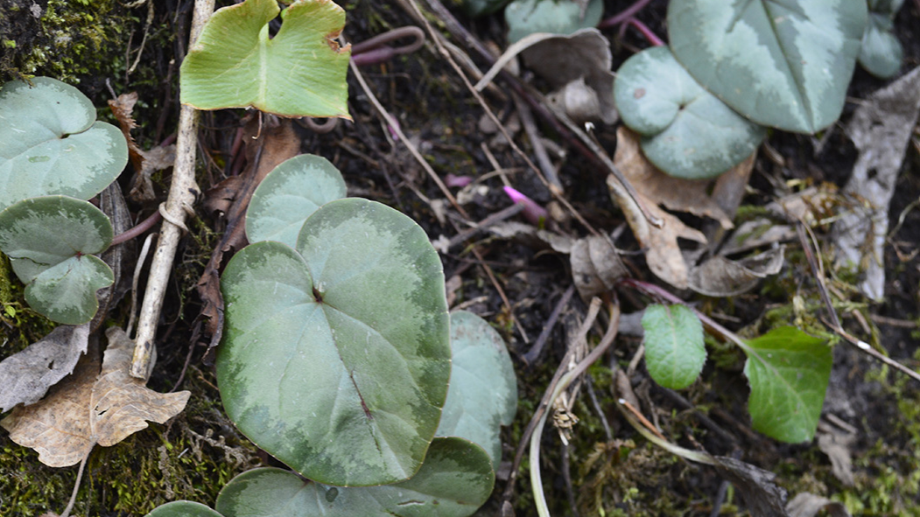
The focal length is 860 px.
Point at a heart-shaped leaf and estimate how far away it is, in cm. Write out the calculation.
Pixel: (338, 345)
Edges: (335, 485), (342, 200)
Size in the image = √((342 − 335)² + (485 − 200)²) = 285 px
Real size ≈ 4.9 cm
Distance from the camera = focal length × real size / size in the image = 860 × 4.9 / 285 = 14.8 cm
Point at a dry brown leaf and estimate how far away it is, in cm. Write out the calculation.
Pixel: (91, 408)
Edges: (15, 441), (184, 390)
Size in the image = √((184 − 15)² + (441 − 390)²) = 177 px
Real size ≈ 3.2 cm
Distance from the camera = focal length × real size / size in the image = 860 × 3.2 / 177 = 15.5 cm
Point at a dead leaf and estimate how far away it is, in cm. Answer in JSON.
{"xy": [17, 375], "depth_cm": 15.7}
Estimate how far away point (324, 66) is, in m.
0.162
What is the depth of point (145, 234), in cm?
16.8
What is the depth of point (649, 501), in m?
0.196
